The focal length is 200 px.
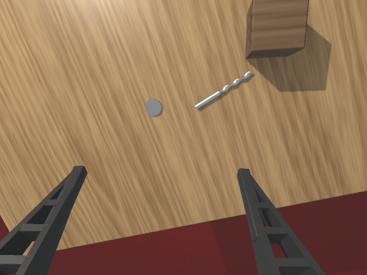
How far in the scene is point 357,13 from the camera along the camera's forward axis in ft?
0.596

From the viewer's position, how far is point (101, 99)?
0.244 metres

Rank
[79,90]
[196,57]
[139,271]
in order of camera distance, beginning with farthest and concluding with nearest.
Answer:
[139,271] > [79,90] > [196,57]

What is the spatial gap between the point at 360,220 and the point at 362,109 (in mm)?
1328

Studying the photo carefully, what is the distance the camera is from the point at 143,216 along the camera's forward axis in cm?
27.3

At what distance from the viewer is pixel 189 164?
24.4 centimetres

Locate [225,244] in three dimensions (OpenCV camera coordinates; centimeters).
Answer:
(27.5, 70.4, 130.4)

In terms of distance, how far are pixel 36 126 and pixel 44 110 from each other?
27 mm

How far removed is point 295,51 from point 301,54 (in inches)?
1.17

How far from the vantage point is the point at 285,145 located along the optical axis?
8.63 inches

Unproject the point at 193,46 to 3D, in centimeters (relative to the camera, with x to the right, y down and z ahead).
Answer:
(1.1, -9.7, 21.2)

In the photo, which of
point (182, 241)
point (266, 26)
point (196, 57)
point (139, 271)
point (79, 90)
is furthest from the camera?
point (139, 271)

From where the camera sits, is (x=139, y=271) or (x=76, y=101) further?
(x=139, y=271)

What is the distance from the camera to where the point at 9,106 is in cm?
27.0

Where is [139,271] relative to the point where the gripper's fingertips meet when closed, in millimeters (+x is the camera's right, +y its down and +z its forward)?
(-317, 986, 1370)

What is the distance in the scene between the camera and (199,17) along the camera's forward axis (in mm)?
205

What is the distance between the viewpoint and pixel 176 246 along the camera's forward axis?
137.6 centimetres

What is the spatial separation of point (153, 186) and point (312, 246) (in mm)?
1385

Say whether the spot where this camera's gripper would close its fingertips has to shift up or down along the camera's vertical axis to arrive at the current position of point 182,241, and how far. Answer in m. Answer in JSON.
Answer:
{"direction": "down", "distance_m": 0.694}

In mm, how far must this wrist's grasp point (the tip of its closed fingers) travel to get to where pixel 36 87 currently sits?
242

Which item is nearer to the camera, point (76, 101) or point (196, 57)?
point (196, 57)

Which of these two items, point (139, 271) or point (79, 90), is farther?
point (139, 271)

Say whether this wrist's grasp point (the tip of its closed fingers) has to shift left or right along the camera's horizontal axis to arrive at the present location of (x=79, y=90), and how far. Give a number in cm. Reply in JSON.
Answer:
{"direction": "left", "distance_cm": 11.7}

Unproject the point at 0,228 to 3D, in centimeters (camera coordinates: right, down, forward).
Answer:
(-151.0, 75.4, 163.8)

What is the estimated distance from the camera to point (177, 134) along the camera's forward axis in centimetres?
23.8

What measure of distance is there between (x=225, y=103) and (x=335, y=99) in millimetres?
108

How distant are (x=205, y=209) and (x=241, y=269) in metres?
1.381
